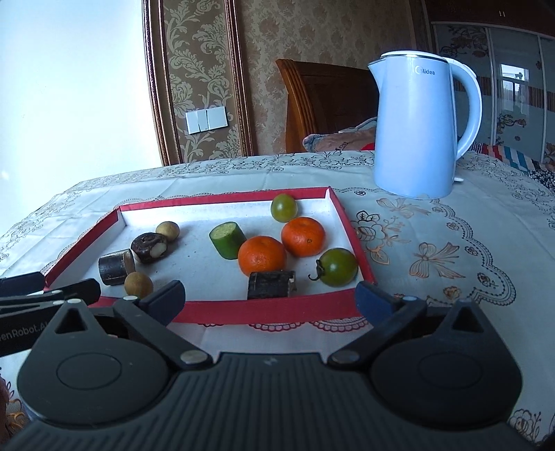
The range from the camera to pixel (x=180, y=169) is 0.645 meters.
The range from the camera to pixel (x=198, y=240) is 0.308 meters.
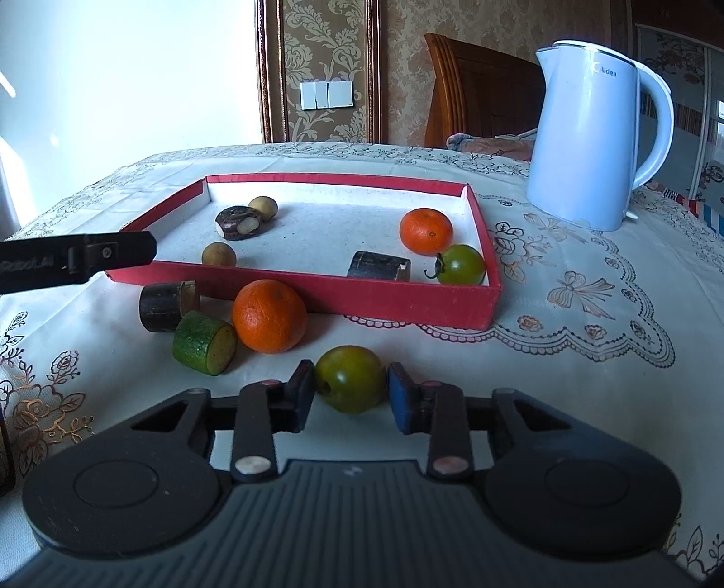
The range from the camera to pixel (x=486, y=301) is 0.188 meters.
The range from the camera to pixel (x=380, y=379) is 0.133 meters.
